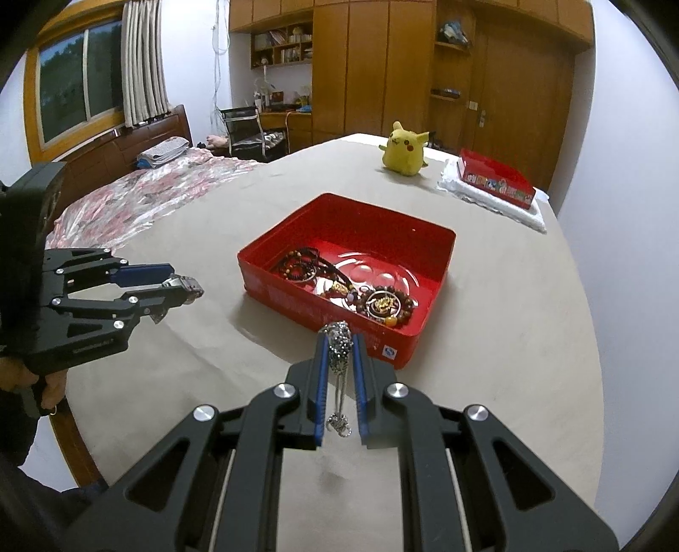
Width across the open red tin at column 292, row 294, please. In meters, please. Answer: 0.268 meters.
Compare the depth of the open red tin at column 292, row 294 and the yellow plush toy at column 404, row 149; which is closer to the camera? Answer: The open red tin.
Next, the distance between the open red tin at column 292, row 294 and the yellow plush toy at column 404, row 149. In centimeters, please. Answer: 59.2 centimeters.
